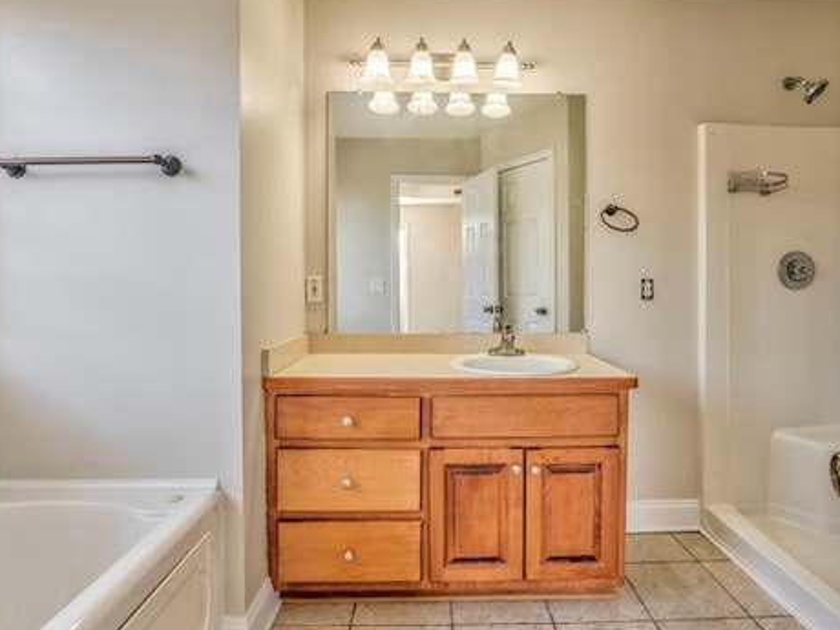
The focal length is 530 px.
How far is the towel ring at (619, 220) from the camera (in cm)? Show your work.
Endpoints: (600, 212), (639, 227)
Actual size ≈ 18.9 cm
Size in the image = √((639 - 600)² + (227 - 212)²) = 42 px
Depth = focal length × actual size / size in the image = 530 × 18.9 / 42 = 238.5 cm
